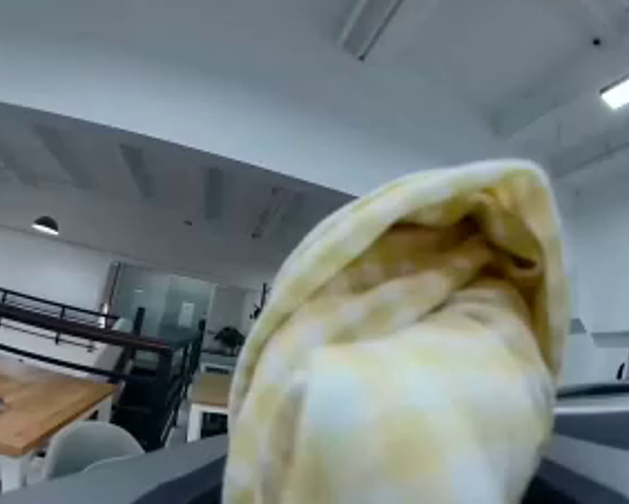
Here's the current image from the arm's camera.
Q1. Is the spot at (172, 299) set back farther from the camera than the spot at (453, 92)? Yes or no?
A1. yes

Q2. Is the spot at (304, 159) set back farther from the camera than the spot at (204, 259)? Yes or no?
A2. no

Q3. Is the spot at (418, 114) set back farther from the camera than the spot at (119, 204)? Yes or no?
A3. no

